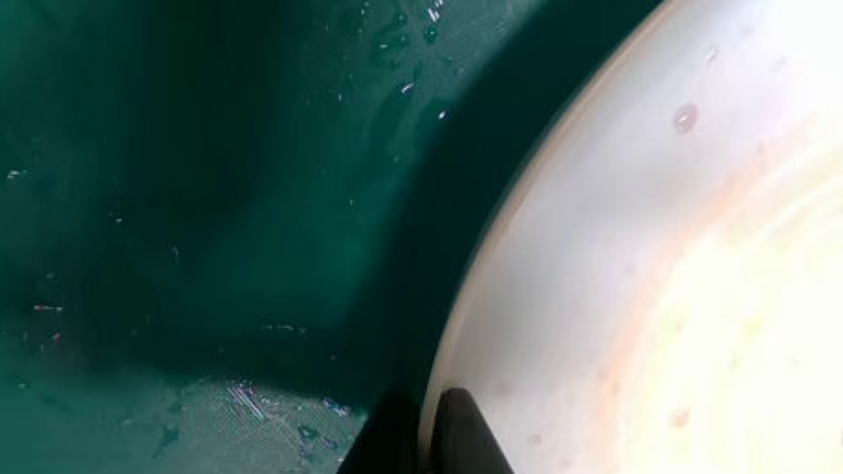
> How far in front of the tool tip does the white plate at (x=731, y=349) sit along the gripper's pointing direction, ignoring sideways offset? Use centimetres. Answer in JSON.
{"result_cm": 1.2}
> Left or right of the claw is the white plate at (x=731, y=349)? Answer in JSON.
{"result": "right"}
